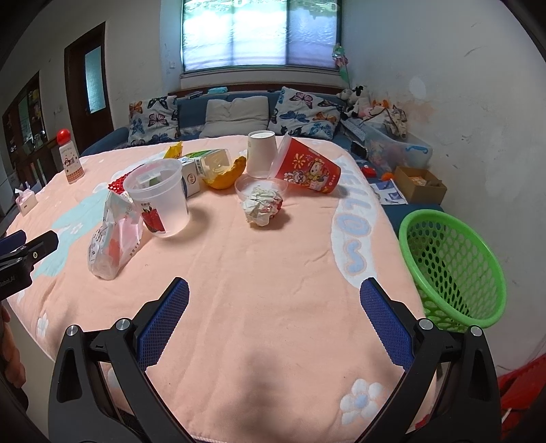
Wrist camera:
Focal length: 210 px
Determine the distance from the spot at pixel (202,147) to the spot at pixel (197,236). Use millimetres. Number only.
395
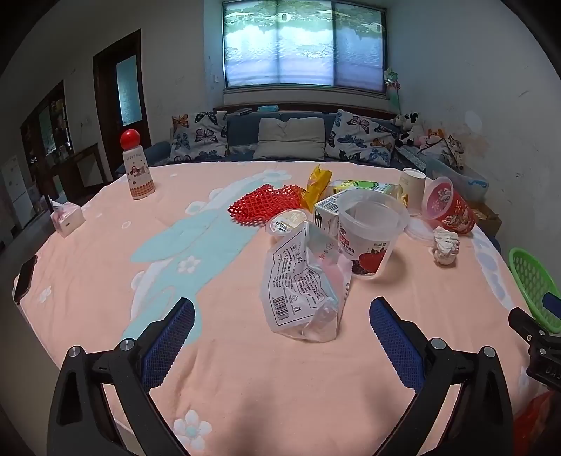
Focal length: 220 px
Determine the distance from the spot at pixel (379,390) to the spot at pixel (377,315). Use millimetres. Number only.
128
